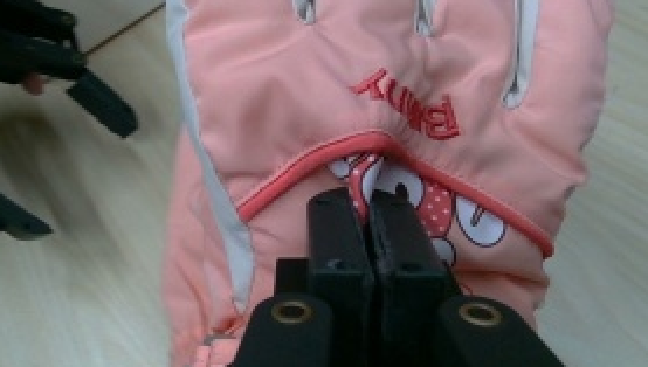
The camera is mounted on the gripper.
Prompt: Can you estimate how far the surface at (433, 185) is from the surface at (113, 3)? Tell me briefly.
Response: The distance is about 31.6cm.

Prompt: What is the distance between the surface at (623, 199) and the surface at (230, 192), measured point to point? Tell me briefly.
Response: Roughly 21.3cm.

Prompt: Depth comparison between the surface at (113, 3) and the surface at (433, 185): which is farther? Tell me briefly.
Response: The surface at (113, 3), by depth.

